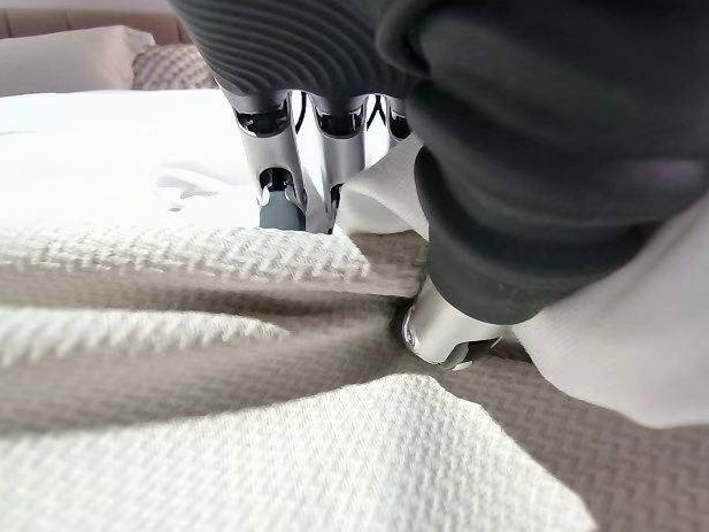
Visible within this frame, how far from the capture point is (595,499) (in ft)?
0.23

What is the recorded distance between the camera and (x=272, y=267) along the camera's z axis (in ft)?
0.24

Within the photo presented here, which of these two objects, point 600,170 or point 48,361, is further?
point 48,361

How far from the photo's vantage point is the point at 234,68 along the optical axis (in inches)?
3.36

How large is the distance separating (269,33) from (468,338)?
0.242ft

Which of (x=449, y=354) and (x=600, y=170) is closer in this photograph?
(x=600, y=170)

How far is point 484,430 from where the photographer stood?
7.7 centimetres

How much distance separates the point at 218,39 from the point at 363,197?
0.04 m

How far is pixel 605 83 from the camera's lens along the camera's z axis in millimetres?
42

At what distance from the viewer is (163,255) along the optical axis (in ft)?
0.26

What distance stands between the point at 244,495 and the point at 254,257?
0.05 metres

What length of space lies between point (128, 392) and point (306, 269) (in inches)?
1.94

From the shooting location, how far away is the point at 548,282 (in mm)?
63

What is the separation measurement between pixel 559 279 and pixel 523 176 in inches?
0.86

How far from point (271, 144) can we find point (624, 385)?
115mm

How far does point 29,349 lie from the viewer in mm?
78

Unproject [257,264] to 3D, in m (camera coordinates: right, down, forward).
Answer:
(-0.019, 0.000, 0.074)

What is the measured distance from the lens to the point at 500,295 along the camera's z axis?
6.9 cm

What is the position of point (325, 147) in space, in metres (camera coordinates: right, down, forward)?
(-0.010, -0.041, 0.127)

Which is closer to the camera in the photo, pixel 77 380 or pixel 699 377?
pixel 699 377

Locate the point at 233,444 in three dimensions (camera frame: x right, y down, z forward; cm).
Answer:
(-2.6, 3.8, 7.6)
